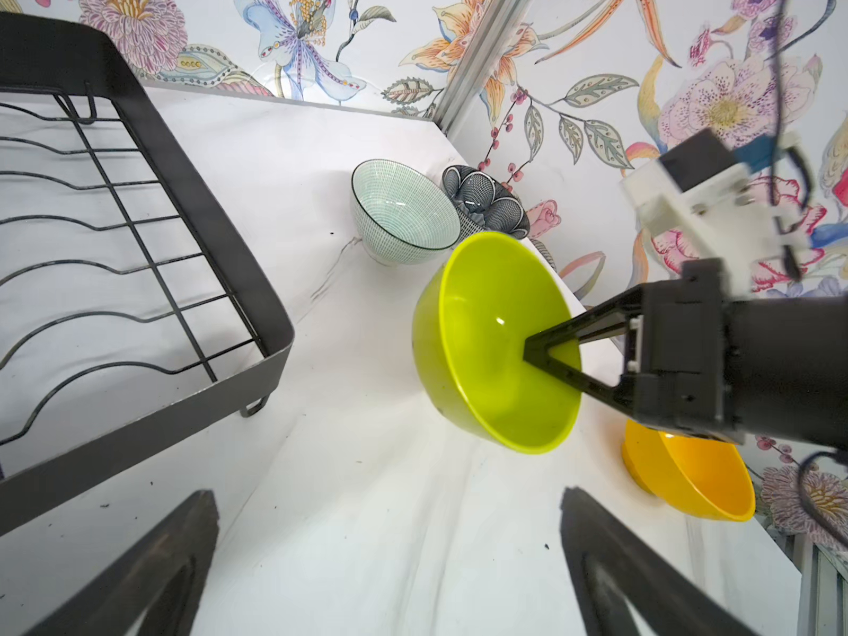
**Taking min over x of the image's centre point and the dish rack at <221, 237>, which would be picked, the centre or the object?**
the object

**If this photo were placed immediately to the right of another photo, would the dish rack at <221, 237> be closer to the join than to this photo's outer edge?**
yes

